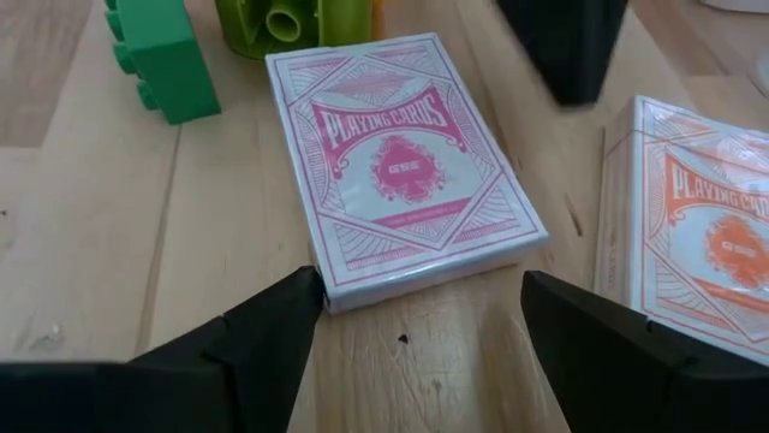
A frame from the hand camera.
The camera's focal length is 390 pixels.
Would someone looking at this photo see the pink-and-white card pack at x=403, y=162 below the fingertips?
No.
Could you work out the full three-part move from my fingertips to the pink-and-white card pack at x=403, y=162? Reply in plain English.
0.005 m left, 0.030 m up and 0.021 m forward, gripper frame.
